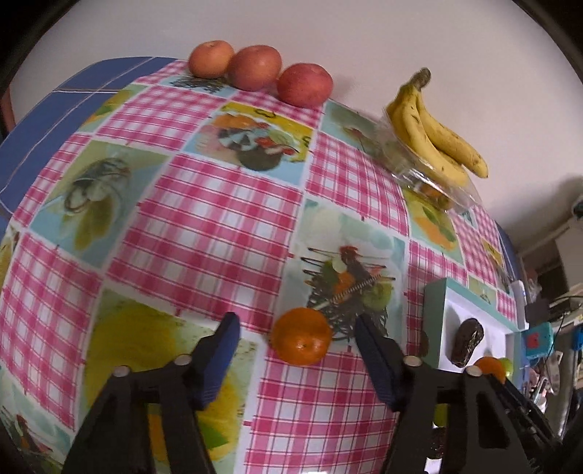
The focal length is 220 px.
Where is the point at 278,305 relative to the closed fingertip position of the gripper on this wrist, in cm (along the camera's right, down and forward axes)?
(-1.1, -0.1, 1.9)

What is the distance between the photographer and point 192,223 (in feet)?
0.490

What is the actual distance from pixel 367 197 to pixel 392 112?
133 mm

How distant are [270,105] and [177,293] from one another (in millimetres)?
256

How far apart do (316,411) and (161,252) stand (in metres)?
0.152

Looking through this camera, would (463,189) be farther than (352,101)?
No

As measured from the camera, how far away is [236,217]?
0.163 m

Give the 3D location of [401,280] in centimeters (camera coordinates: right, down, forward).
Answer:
(10.2, 2.3, 19.7)

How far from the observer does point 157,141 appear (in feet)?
0.536

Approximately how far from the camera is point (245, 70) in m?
0.215

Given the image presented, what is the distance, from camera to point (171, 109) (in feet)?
0.604

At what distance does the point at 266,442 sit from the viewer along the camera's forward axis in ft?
0.352

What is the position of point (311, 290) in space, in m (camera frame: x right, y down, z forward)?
(0.012, 0.025, 0.163)

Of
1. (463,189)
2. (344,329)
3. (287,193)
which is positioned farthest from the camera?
(463,189)

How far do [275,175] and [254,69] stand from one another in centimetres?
17.8

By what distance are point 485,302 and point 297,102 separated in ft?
1.177

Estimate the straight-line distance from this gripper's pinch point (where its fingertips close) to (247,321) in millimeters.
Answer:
32

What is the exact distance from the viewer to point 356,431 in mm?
127

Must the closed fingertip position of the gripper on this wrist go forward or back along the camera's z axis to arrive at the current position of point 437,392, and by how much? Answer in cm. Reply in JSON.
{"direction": "back", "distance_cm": 7.8}

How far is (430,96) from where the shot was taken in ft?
0.847

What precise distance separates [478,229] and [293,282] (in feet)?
1.383

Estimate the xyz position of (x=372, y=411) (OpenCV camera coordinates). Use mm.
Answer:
(61, 122, 138)

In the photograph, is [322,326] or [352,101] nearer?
[322,326]

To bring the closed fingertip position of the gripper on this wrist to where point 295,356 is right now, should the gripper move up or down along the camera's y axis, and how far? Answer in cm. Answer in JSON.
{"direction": "down", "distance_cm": 2.2}

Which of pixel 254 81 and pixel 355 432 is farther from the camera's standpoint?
pixel 254 81

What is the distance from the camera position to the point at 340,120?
29.0cm

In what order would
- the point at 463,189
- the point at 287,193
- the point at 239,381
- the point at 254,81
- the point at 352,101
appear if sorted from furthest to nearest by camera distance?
the point at 352,101, the point at 463,189, the point at 254,81, the point at 287,193, the point at 239,381
